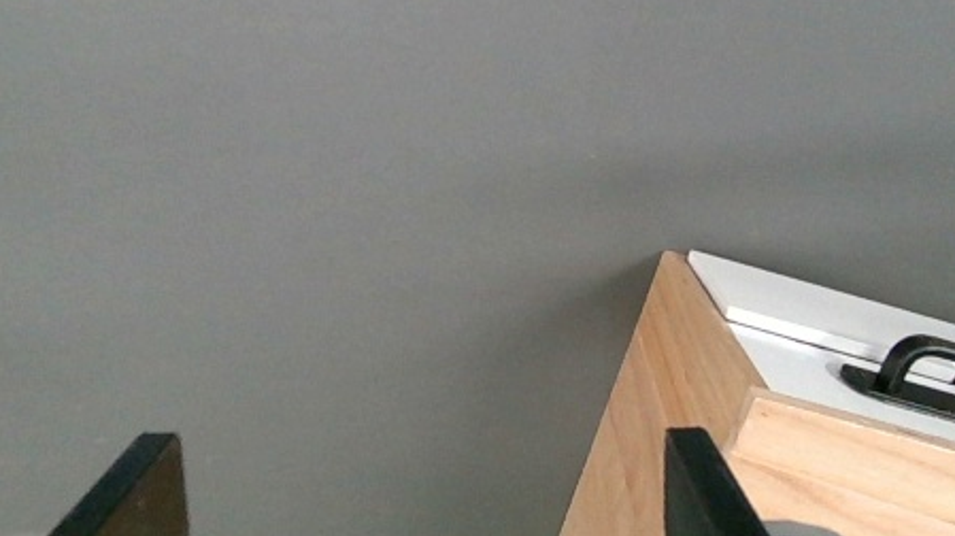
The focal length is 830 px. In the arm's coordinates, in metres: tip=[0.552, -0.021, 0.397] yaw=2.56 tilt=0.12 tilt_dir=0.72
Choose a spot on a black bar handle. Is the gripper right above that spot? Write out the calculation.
Black bar handle: at (919, 345)
Going straight down, the gripper lands at: (482, 144)
Offset right in the image ≈ 0.227 m
Offset up in the image ≈ -0.080 m
Image right, in the arm's axes = (cos(yaw), sin(yaw)) = (cos(2.56), sin(2.56)) = (-0.836, 0.549)
Image up, in the arm's axes = (-sin(yaw), cos(yaw)) = (-0.549, -0.836)
Move = offset right * image right + offset up * image up = 0.227 * (-0.836, 0.549) + (-0.080) * (-0.549, -0.836) = (-0.146, 0.192) m
Target = tip + move = (0.552, -0.021) + (-0.146, 0.192) = (0.406, 0.171) m
Distance to move = sqrt((-0.146)^2 + 0.192^2) = 0.241 m
Lined up (within 0.02 m)? 0.241 >= 0.02, so no
